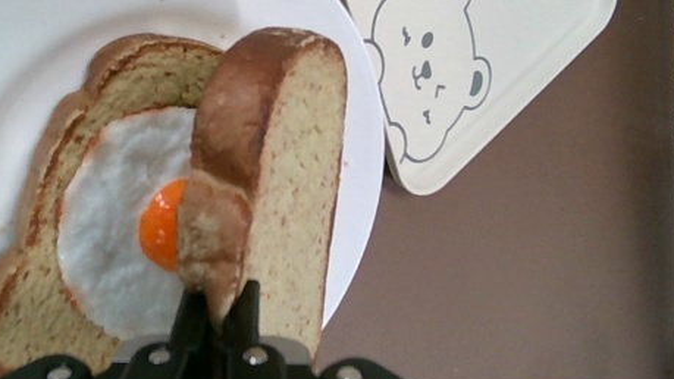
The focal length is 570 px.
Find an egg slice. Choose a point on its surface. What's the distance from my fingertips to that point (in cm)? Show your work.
Where the fingertips would meet: pixel (224, 315), depth ≈ 16.4 cm
Egg slice: pixel (127, 190), depth ≈ 20.9 cm
Ahead = object depth − fingertip depth = 20.9 − 16.4 = 4.5 cm
Right of the fingertips ≈ -3.9 cm
Down from the fingertips ≈ -3.0 cm
Distance = √(ahead² + right² + down²) = √(4.5² + (-3.9)² + (-3.0)²) = 6.7 cm
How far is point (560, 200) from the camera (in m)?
0.49
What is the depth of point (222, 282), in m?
0.14
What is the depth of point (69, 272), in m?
0.20
